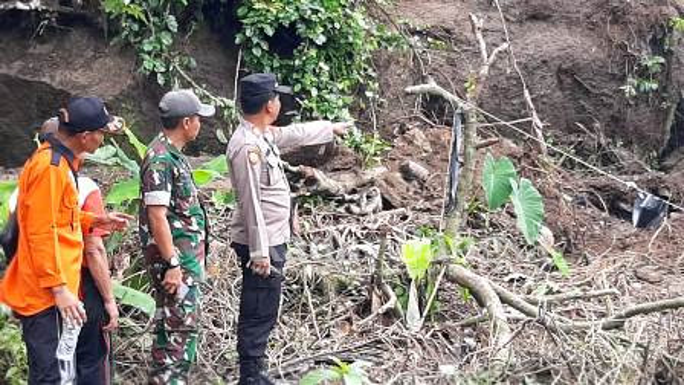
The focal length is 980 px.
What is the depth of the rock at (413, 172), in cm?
857.0
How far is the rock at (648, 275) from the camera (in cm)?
739.1
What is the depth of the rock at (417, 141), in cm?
920.3
